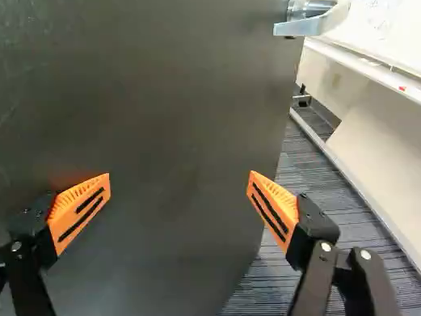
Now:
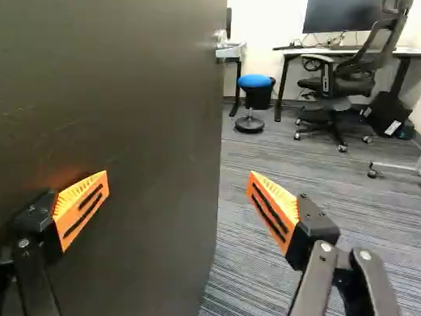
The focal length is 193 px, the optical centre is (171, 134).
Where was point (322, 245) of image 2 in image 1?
on the gripper
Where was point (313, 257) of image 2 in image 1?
on the gripper
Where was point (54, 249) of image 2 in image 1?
on the gripper
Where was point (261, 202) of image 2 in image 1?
on the gripper
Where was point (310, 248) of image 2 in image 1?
on the gripper
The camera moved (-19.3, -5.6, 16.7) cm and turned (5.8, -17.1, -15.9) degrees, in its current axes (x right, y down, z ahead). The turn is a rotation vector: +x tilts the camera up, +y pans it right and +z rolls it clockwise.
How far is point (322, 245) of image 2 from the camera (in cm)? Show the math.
Same point in image 1: it moves with the camera, so can't triangulate
Estimated depth ≈ 10.4 cm
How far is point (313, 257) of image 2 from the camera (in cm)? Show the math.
Same point in image 1: it moves with the camera, so can't triangulate
Estimated depth ≈ 9.7 cm
